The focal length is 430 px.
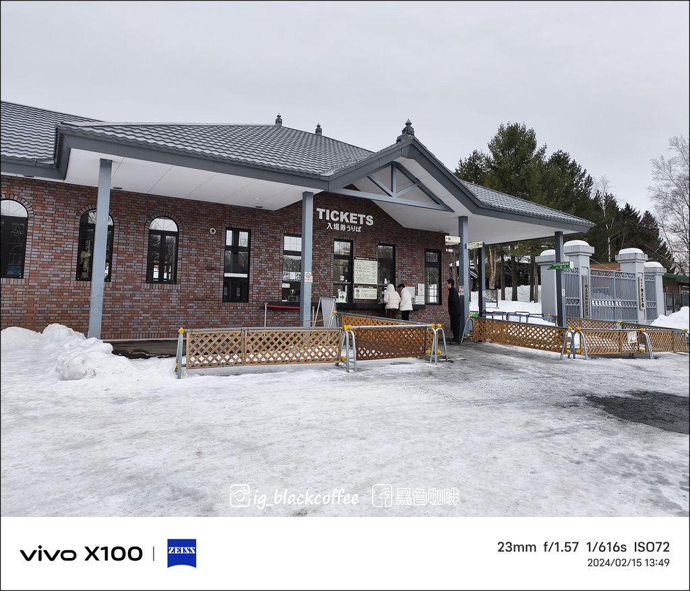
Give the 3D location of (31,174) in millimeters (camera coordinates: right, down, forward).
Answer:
(-6327, -2440, 8656)

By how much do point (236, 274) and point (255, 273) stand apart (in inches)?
20.6

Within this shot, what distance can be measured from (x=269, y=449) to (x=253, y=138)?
9390 mm

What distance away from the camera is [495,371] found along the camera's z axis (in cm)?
835

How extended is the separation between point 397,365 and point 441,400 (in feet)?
8.85

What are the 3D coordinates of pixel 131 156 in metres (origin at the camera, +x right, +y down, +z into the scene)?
(-3.96, -2.58, 7.95)

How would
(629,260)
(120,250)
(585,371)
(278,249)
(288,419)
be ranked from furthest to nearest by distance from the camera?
1. (629,260)
2. (278,249)
3. (120,250)
4. (585,371)
5. (288,419)

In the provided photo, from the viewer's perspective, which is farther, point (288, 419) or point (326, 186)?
point (326, 186)

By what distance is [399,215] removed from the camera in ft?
47.8

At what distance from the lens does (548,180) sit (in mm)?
29344

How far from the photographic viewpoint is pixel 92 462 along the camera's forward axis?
3.60 m

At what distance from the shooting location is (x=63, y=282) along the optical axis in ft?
33.2

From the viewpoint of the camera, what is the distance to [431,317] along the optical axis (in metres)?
15.9

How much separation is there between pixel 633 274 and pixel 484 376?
15.2 meters

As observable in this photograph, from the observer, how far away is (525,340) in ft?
39.1

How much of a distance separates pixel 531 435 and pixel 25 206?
11.3 metres

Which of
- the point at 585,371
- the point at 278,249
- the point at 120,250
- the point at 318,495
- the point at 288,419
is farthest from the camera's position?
the point at 278,249

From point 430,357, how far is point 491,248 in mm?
24963

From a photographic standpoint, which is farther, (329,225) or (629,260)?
(629,260)

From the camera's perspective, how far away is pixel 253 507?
2.92 metres

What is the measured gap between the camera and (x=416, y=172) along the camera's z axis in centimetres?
1180

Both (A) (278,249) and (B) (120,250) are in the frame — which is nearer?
(B) (120,250)

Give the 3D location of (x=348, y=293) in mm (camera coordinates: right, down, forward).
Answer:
(121, -77, 14055)
